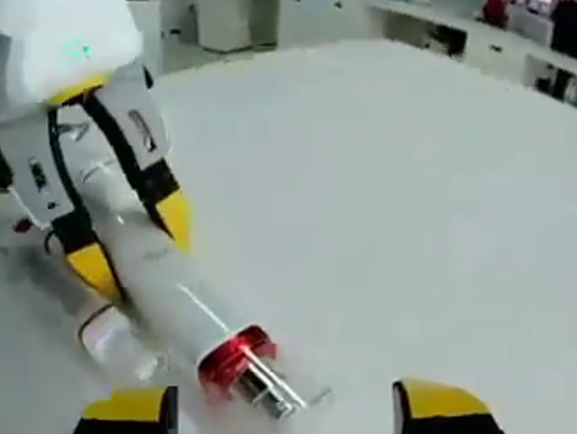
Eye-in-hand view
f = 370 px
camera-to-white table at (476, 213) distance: 31.8 centimeters
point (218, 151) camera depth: 37.7 centimeters
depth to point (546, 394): 17.2 centimeters
